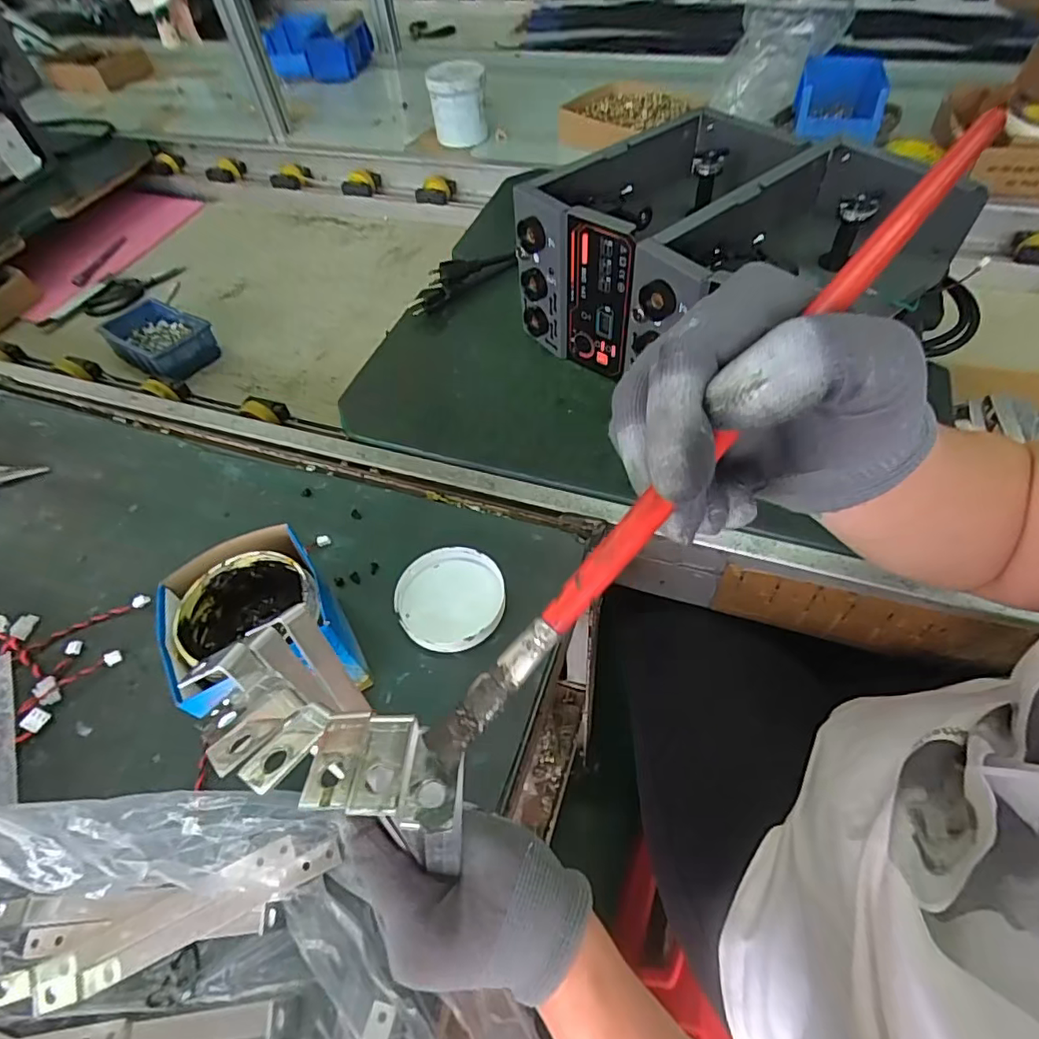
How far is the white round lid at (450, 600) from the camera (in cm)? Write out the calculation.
Endpoints: (393, 600), (506, 600)
Actual size ≈ 9.1 cm
Size in pixels = 506 - 393 = 113 px
Focal length ≈ 560 px
Depth = focal length · actual size / size in pixels = 560 · 9.1 / 113 = 45.1 cm
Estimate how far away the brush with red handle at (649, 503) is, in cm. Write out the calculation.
Endpoints: (1006, 113), (435, 754)
Actual size ≈ 27.0 cm
Size in pixels = √((1006 - 435)² + (754 - 113)²) = 858 px
Depth = focal length · actual size / size in pixels = 560 · 27.0 / 858 = 17.6 cm
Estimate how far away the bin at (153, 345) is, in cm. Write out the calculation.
Endpoints: (109, 319), (213, 363)
Actual size ≈ 15.8 cm
Size in pixels = √((213 - 109)² + (363 - 319)²) = 113 px
Depth = focal length · actual size / size in pixels = 560 · 15.8 / 113 = 78.3 cm
